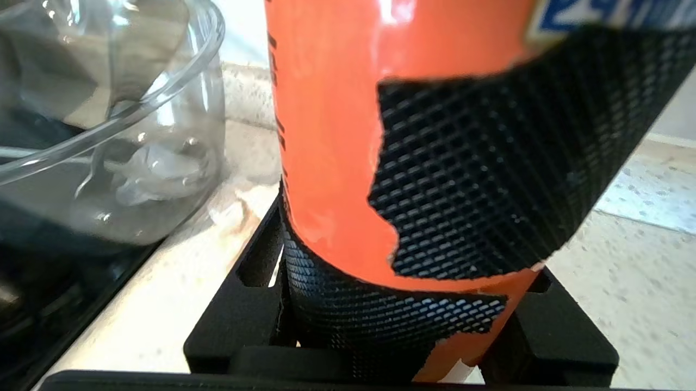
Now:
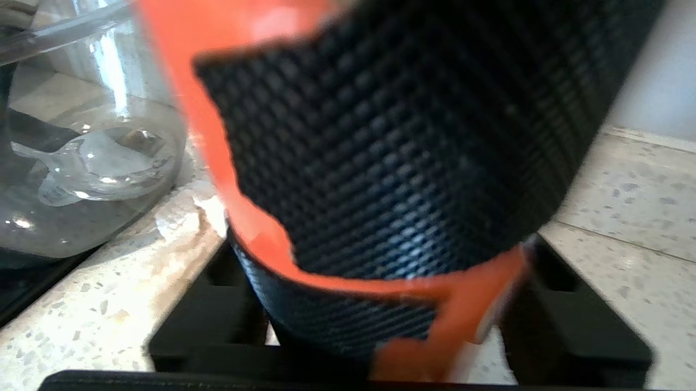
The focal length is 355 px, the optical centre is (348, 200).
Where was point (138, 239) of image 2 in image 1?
[197, 226]
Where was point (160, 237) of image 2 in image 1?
[213, 223]
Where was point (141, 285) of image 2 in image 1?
[205, 261]
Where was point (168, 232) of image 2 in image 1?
[219, 219]
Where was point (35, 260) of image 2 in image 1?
[124, 247]
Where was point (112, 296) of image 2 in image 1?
[185, 270]
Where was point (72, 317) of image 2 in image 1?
[159, 287]
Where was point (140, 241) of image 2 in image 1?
[199, 227]
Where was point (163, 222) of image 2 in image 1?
[215, 212]
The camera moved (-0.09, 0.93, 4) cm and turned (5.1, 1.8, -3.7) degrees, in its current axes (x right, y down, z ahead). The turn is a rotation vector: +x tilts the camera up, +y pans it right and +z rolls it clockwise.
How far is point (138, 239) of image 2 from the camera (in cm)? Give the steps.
Same point in image 1: (197, 226)
Lens distortion: small
With the camera's turn undone = (197, 226) rotated by (-5.1, -1.8, 3.7) degrees = (180, 248)
Disparity in x = 180 − 138 = 42 px
Pixels from centre = 180 − 348 = -168 px
Depth = (focal length × move right − pixels from centre × move ahead) ÷ disparity = (355 × (-0.09) − (-168) × 4) ÷ 42 = (-31.95 − (-672)) ÷ 42 = 640.05 ÷ 42 = 15.2 cm
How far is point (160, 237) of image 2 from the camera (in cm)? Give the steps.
Same point in image 1: (213, 223)
Lens distortion: small
With the camera's turn undone = (213, 223) rotated by (-5.1, -1.8, 3.7) degrees = (197, 246)
Disparity in x = 197 − 160 = 37 px
Pixels from centre = 197 − 348 = -151 px
Depth = (focal length × move right − pixels from centre × move ahead) ÷ disparity = (355 × (-0.09) − (-151) × 4) ÷ 37 = (-31.95 − (-604)) ÷ 37 = 572.05 ÷ 37 = 15.5 cm
